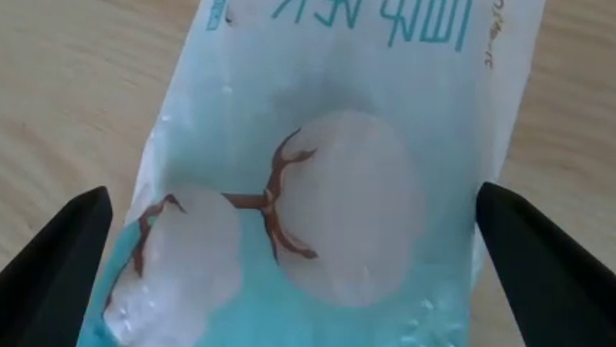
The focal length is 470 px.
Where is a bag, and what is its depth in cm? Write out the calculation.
Location: (274, 333)
Endpoints: (139, 171), (473, 239)
Apparent size = sqrt((473 - 139)^2 + (239 - 171)^2) = 341 px
Real size: about 9.4 cm
Distance = focal length * real size / apparent size = 470 * 9.4 / 341 = 13.0 cm
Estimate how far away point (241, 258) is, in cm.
12.2
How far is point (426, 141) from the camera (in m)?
0.121
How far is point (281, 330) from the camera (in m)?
0.120
